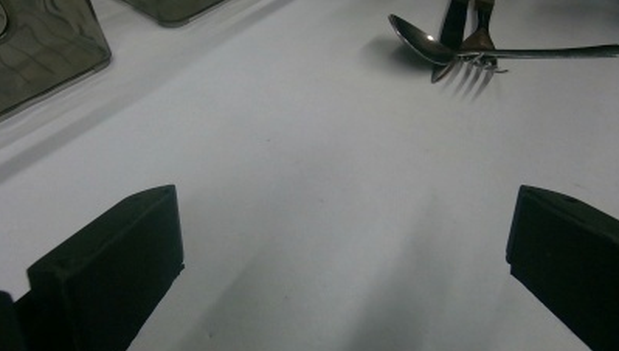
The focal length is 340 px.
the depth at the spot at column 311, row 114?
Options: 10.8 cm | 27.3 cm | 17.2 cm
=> 17.2 cm
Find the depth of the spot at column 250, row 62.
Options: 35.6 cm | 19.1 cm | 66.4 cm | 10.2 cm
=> 19.1 cm
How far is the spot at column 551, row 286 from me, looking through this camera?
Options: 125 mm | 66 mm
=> 66 mm
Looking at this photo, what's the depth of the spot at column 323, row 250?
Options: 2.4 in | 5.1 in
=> 5.1 in
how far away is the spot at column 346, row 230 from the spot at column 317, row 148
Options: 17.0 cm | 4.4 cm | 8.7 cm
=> 4.4 cm
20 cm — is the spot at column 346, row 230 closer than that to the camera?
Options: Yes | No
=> Yes
